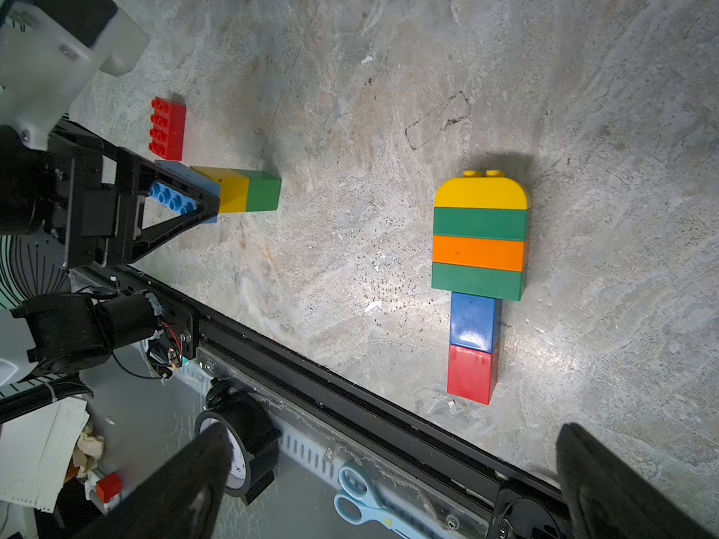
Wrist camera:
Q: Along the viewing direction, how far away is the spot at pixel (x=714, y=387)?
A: Roughly 19 centimetres
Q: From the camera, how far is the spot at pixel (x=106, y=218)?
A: Roughly 21 centimetres
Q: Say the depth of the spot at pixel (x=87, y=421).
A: Roughly 73 centimetres
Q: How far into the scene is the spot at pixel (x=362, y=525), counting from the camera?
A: Roughly 37 centimetres
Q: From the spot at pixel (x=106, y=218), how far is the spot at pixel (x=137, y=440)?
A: Roughly 60 centimetres
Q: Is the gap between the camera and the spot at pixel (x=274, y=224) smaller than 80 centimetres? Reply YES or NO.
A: YES
